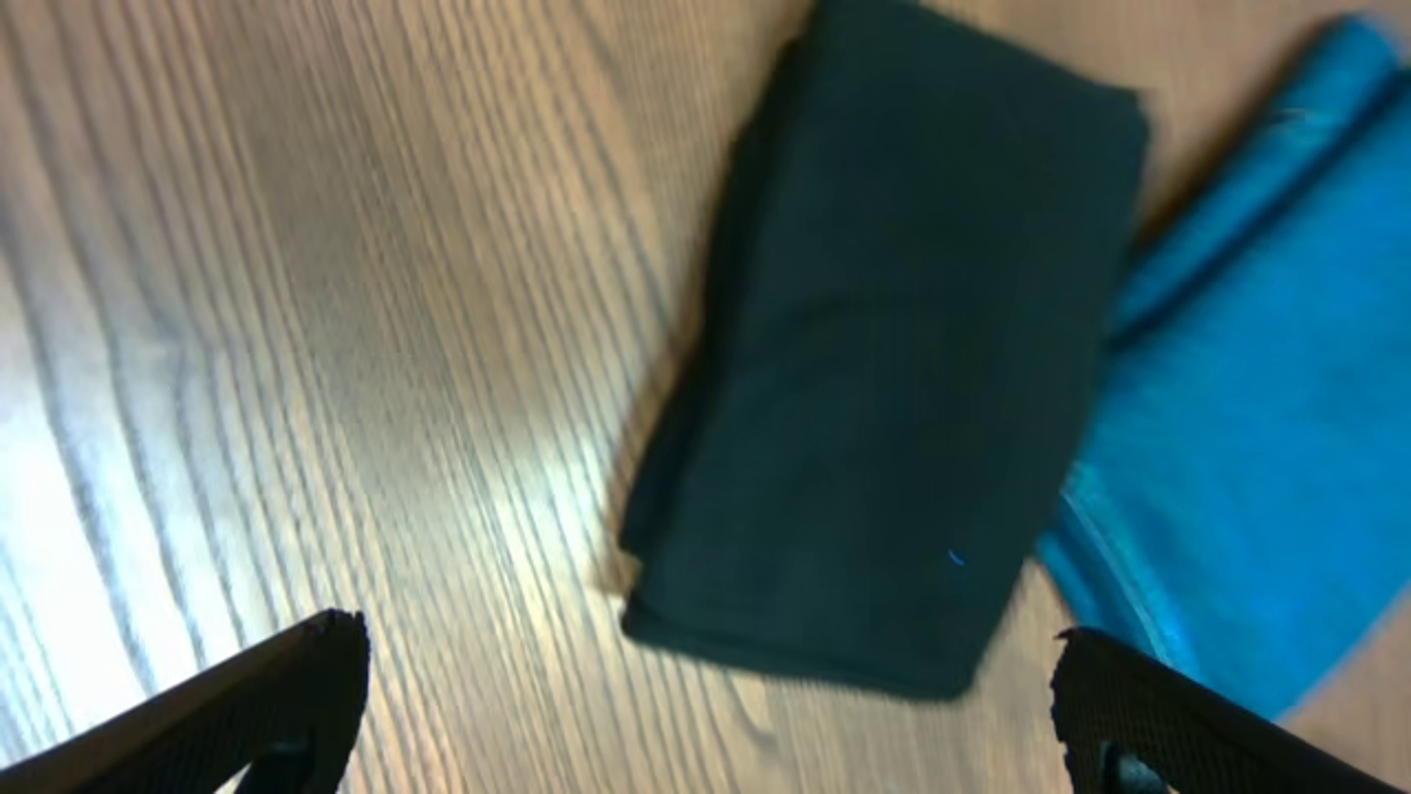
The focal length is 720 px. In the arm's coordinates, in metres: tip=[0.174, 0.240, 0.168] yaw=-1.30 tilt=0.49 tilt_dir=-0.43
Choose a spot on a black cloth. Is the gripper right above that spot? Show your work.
Black cloth: at (845, 497)
Spot straight below the gripper: (546, 451)
Gap right in the picture ≈ 0.093 m
Gap up in the picture ≈ -0.011 m
Picture right, in the arm's axes = (cos(yaw), sin(yaw)) = (cos(-1.30), sin(-1.30)) = (0.267, -0.964)
Picture up, in the arm's axes = (-sin(yaw), cos(yaw)) = (0.964, 0.267)
Move = gap right · picture right + gap up · picture up = 0.093 · (0.267, -0.964) + (-0.011) · (0.964, 0.267) = (0.014, -0.093) m
New position = tip + move = (0.174, 0.240) + (0.014, -0.093) = (0.188, 0.147) m
Distance to move = √(0.014² + (-0.093)²) = 0.094 m
Lined up (within 0.02 m)? 0.094 ≥ 0.02, so no
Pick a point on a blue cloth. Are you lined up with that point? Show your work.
Blue cloth: at (1226, 539)
Spot straight below the gripper: (546, 451)
Gap right in the picture ≈ 0.276 m
Gap up in the picture ≈ -0.041 m
Picture right, in the arm's axes = (cos(yaw), sin(yaw)) = (cos(-1.30), sin(-1.30)) = (0.267, -0.964)
Picture up, in the arm's axes = (-sin(yaw), cos(yaw)) = (0.964, 0.267)
Move = gap right · picture right + gap up · picture up = 0.276 · (0.267, -0.964) + (-0.041) · (0.964, 0.267) = (0.034, -0.277) m
New position = tip + move = (0.174, 0.240) + (0.034, -0.277) = (0.208, -0.037) m
Distance to move = √(0.034² + (-0.277)²) = 0.279 m
Lined up (within 0.02 m)? 0.279 ≥ 0.02, so no
